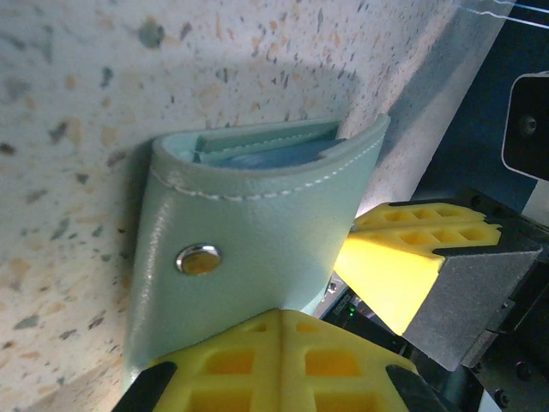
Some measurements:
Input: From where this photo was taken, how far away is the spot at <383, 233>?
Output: 13.3 cm
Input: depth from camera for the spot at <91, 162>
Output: 4.0 cm
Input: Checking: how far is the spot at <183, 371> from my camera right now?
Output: 6.2 cm
